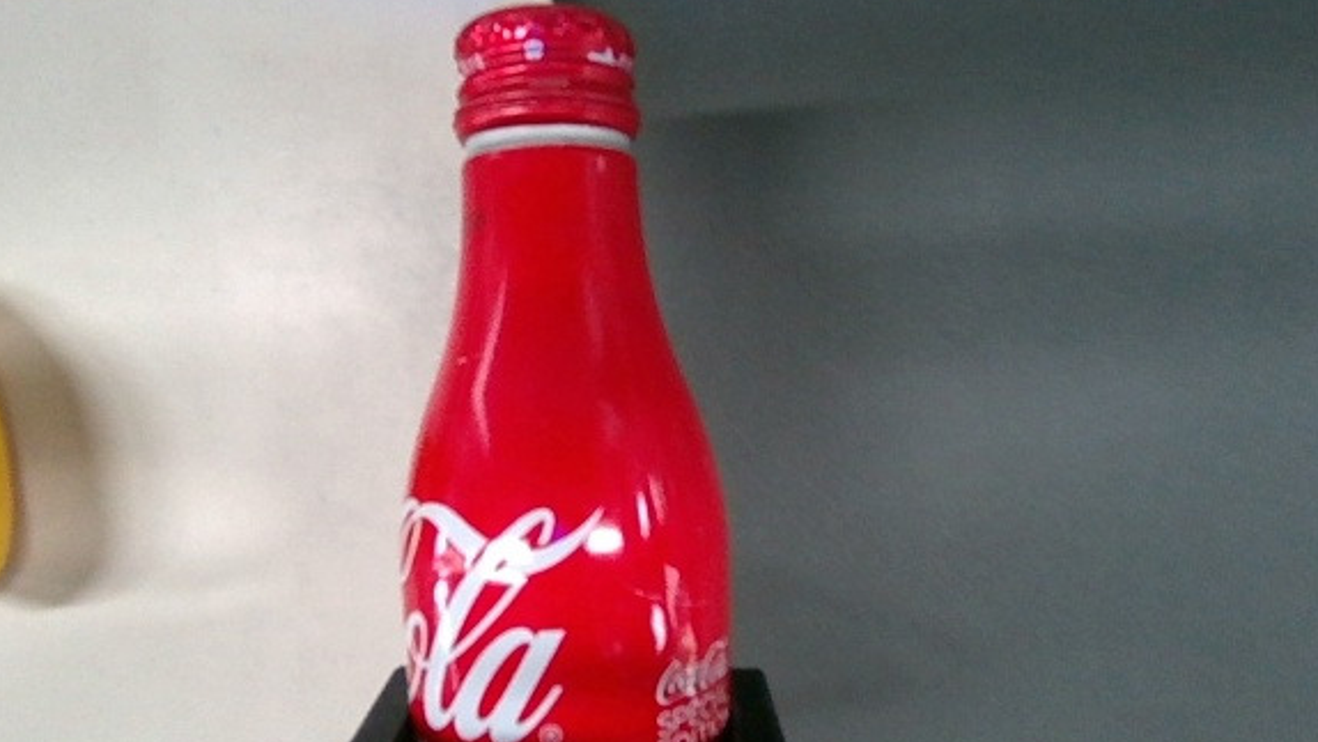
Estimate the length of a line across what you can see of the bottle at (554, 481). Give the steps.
True span ≈ 4.4 cm
Endpoints: (412, 481), (717, 481)
Span in the image = 717 - 412 = 305 px
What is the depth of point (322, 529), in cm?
22.9
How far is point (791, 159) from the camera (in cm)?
21.4
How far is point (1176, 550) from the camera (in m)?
0.23
